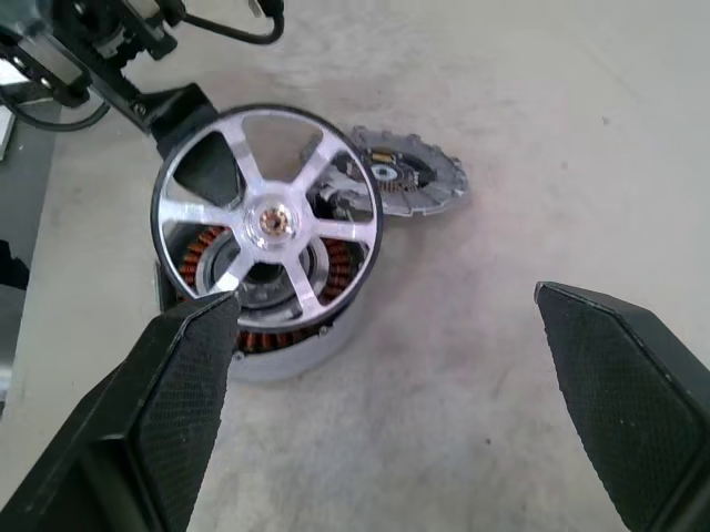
Which one is closer to the lens, point x=663, y=495 or the spoked rotor near x=269, y=224, in this image? Answer: point x=663, y=495
From the camera's point of view, which is nearer: point x=290, y=444 or point x=314, y=70? Answer: point x=290, y=444
Could you estimate how far point x=374, y=245 is from the camera? Round it. Answer: 19 centimetres
Could you estimate how far point x=487, y=214 is from the camera? Round it. Answer: 24 centimetres
How far from point x=663, y=495 is the spoked rotor near x=269, y=224? Round it. Answer: 14 centimetres
dist point x=487, y=214 to point x=584, y=396? Round it. Answer: 17 centimetres
